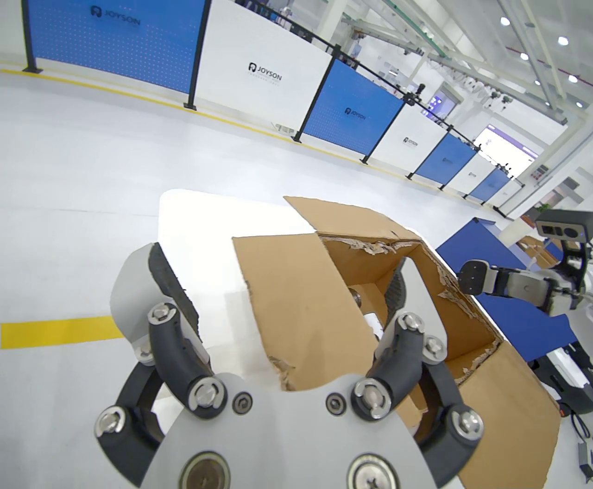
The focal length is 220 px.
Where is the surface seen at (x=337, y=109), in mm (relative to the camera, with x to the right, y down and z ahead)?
(699, -1974, 3059)

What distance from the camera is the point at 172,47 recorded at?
2.025 m

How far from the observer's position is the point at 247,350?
0.325 metres

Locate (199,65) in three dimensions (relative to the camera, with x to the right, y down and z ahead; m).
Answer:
(-0.920, -1.934, 2.215)

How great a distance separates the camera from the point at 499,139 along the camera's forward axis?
4982mm

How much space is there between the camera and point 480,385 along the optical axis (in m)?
0.239

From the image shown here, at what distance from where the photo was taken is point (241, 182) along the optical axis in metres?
1.877

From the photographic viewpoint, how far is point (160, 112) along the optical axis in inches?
83.39

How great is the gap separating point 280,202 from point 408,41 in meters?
5.140

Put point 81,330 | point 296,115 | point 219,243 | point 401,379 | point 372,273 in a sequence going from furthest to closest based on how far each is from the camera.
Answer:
point 296,115
point 81,330
point 372,273
point 219,243
point 401,379

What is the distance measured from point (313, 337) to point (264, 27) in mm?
3056

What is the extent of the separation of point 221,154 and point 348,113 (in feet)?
7.069

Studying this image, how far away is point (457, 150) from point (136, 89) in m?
5.434

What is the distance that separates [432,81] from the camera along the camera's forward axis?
4.565 m

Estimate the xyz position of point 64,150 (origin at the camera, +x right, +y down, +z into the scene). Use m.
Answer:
(-1.403, -0.625, 1.292)

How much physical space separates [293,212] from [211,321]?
39.1cm

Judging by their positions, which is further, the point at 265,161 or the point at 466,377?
the point at 265,161

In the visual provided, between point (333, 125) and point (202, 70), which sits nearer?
point (202, 70)

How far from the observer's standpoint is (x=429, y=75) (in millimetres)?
4477

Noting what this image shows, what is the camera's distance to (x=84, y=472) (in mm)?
549

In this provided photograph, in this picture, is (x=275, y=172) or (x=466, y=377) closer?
(x=466, y=377)

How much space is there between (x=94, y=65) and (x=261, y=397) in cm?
314.5

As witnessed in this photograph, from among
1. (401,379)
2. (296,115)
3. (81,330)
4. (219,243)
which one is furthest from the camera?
(296,115)
